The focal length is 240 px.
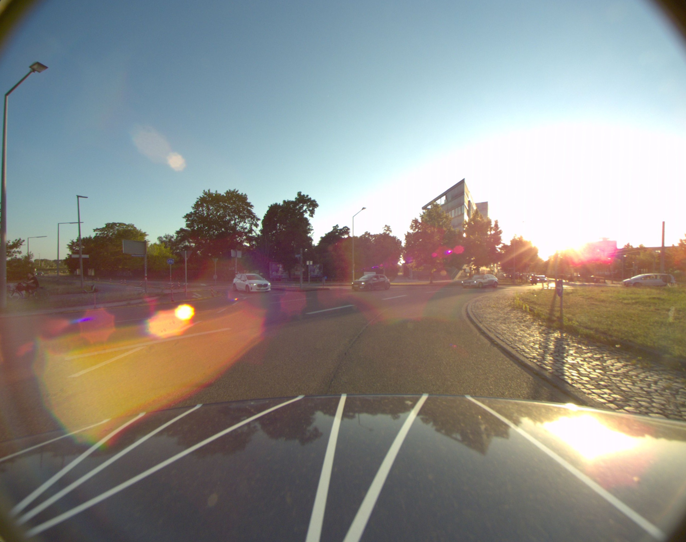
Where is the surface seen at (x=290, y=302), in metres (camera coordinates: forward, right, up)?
(13.90, -3.08, -1.63)

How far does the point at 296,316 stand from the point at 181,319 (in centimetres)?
428

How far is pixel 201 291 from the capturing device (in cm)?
2210

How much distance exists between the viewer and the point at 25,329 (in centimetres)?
768

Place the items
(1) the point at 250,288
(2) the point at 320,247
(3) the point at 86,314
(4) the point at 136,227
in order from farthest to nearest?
(4) the point at 136,227, (2) the point at 320,247, (1) the point at 250,288, (3) the point at 86,314

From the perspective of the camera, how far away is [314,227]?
204 feet

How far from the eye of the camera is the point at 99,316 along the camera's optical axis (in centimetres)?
993

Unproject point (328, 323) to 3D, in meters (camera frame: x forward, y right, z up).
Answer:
(7.85, -0.51, -1.63)

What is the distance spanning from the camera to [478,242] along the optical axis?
39.2m

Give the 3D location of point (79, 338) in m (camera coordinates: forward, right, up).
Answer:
(6.61, -7.26, -1.77)

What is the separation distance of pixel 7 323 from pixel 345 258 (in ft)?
144

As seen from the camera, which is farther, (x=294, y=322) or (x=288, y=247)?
(x=288, y=247)

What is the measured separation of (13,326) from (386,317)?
42.2ft

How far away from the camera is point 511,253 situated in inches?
2335

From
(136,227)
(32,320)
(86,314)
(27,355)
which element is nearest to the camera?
(27,355)

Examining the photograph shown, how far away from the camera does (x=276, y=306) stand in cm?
1230

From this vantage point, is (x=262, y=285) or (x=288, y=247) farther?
(x=288, y=247)

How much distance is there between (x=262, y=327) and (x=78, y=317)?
27.7ft

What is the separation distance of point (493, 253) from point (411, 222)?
45.1 ft

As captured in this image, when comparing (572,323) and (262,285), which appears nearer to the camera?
(572,323)

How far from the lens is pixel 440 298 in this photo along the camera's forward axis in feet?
47.8

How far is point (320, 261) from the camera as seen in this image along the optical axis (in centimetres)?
4877

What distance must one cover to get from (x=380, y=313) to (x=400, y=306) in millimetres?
2146
